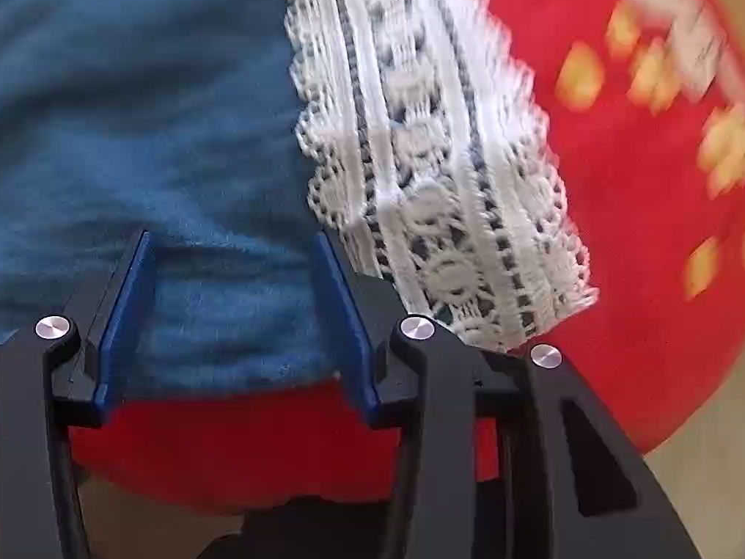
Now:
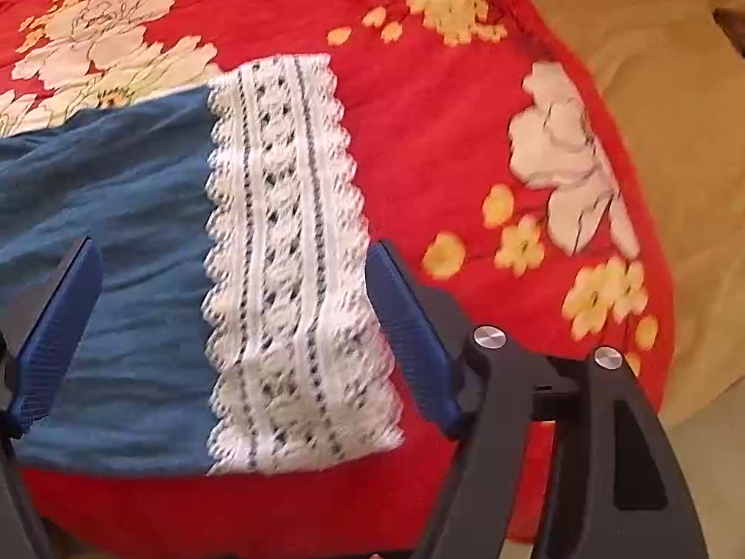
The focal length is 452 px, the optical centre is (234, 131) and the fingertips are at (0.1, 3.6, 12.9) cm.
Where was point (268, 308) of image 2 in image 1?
[398, 128]
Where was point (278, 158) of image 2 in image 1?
out of view
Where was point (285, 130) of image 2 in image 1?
out of view
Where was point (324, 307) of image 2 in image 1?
[481, 118]
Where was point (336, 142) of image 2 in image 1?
out of view
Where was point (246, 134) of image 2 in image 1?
out of view
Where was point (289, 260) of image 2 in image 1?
[417, 57]
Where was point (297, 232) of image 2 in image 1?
[419, 22]
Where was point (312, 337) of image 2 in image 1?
[477, 158]
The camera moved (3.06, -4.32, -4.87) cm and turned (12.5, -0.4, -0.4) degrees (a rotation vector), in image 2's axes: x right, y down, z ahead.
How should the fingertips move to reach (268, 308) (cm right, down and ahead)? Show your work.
Same point in image 1: (398, 128)
Lens distortion: small
With the camera's turn undone = (398, 128) rotated by (-12.5, 0.4, 0.4) degrees = (405, 229)
Shift in x = 405 - 268 = 137 px
Pixels from centre = 405 - 234 = 171 px
Depth = (focal length × move right - pixels from centre × move ahead) / shift = (452 × 3.06 - 171 × (-4.87)) / 137 = (1383.12 - (-832.77)) / 137 = 2215.89 / 137 = 16.2 cm
Right of the camera ≈ 1.3 cm
Down from the camera ≈ 6.7 cm
From the fingertips = (right, down, depth) - fingertips = (1.3, 6.7, 16.2) - (0.1, 3.6, 12.9) = (1.2, 3.1, 3.3) cm
If I closed now, would that point be between the fingertips? no
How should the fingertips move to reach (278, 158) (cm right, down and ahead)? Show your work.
Same point in image 1: out of view, so can't triangulate
Depth by eye ≈ 20.8 cm
Right of the camera = (x - centre x) × depth / focal length = (278 - 234) × 20.8 / 452 = 2.0 cm
Down from the camera = (y - centre y) × depth / focal length = (158 - 131) × 20.8 / 452 = 1.2 cm
From the fingertips = (right, down, depth) - fingertips = (2.0, 1.2, 20.8) - (0.1, 3.6, 12.9) = (1.9, -2.4, 7.9) cm
If I closed now, would that point be between the fingertips? no
